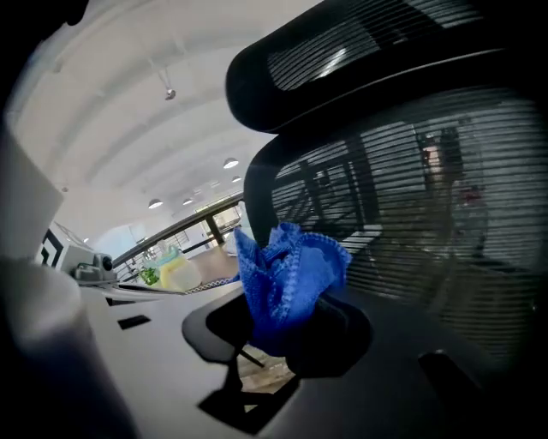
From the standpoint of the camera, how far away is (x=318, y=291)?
0.07 metres

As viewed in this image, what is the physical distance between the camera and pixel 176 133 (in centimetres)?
269.6

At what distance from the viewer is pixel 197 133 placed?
3.15 metres

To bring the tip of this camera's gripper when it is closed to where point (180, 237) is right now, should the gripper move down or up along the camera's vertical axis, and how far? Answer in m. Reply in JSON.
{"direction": "down", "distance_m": 0.997}

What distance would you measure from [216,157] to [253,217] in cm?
563.4

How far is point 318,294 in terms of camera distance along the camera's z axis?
0.217 feet

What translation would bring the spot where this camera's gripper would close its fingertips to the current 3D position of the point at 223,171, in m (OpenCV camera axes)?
(-2.440, -2.209, 5.412)

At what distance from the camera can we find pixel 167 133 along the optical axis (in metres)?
2.50

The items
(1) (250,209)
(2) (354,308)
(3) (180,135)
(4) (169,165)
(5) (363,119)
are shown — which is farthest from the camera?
(4) (169,165)

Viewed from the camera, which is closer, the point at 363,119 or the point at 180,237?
the point at 363,119

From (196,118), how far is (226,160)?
1.52 meters

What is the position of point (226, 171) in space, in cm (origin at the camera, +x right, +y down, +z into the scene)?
(-235.7, -218.2, 560.7)

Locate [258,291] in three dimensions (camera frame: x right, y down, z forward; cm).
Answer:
(-1.1, 4.3, 6.9)

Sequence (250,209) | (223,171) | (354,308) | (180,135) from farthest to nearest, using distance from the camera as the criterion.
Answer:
(223,171) > (180,135) > (250,209) > (354,308)

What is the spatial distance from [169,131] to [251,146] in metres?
3.17

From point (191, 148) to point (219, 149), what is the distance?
1077 millimetres

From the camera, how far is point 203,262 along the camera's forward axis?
67.1 cm

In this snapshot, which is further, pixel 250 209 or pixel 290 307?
pixel 250 209

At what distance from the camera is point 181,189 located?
504.1 cm

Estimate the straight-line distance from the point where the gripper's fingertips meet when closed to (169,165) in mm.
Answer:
5640

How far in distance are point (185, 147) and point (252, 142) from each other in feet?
8.36

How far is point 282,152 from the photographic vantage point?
139 mm

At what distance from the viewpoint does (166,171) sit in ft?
12.57

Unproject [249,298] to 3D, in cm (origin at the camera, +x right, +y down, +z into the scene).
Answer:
(-1.6, 4.7, 6.8)

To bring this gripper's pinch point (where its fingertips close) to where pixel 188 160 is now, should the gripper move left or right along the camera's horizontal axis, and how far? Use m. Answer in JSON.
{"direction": "left", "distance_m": 3.303}

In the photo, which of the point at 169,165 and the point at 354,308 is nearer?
the point at 354,308

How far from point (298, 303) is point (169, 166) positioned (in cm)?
571.9
